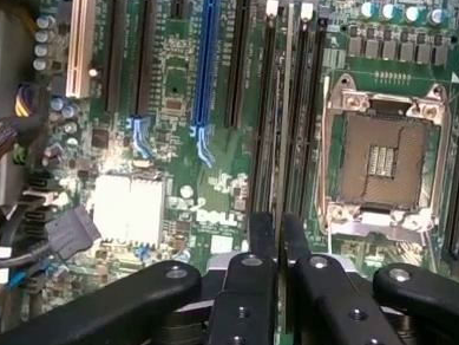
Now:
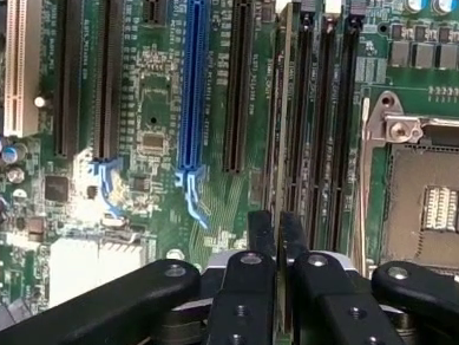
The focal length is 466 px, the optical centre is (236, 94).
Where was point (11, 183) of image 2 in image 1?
[66, 133]
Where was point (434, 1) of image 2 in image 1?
[380, 10]
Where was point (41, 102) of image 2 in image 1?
[94, 73]
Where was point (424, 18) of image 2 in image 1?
[373, 22]
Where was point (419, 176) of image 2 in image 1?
[366, 136]
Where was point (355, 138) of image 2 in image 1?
[321, 107]
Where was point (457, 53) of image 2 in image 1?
[395, 48]
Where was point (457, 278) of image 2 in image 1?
[391, 211]
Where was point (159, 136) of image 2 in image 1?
[179, 101]
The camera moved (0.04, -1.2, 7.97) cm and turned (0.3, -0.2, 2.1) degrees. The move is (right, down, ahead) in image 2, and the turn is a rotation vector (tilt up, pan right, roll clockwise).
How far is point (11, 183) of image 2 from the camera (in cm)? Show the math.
In image 1: (66, 133)
Lens distortion: small
With the camera's turn undone = (66, 133) rotated by (-0.3, 0.2, -2.1) degrees = (69, 142)
Parallax in x = 69 − 11 = 58 px
Pixels from centre = 69 − 236 = -167 px
Depth = (focal length × move right − pixels from centre × move ahead) ÷ parallax = (466 × 0.04 − (-167) × 7.97) ÷ 58 = (18.64 − (-1330.99)) ÷ 58 = 1349.63 ÷ 58 = 23.3 cm
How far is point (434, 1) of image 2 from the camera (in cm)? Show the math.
In image 1: (380, 10)
Lens distortion: small
With the camera's turn undone = (380, 10) rotated by (-0.3, 0.2, -2.1) degrees = (379, 7)
Parallax in x = 379 − 434 = -55 px
Pixels from centre = 379 − 236 = 143 px
Depth = (focal length × move right − pixels from centre × move ahead) ÷ parallax = (466 × 0.04 − 143 × 7.97) ÷ (-55) = (18.64 − 1139.71) ÷ (-55) = -1121.07 ÷ (-55) = 20.4 cm
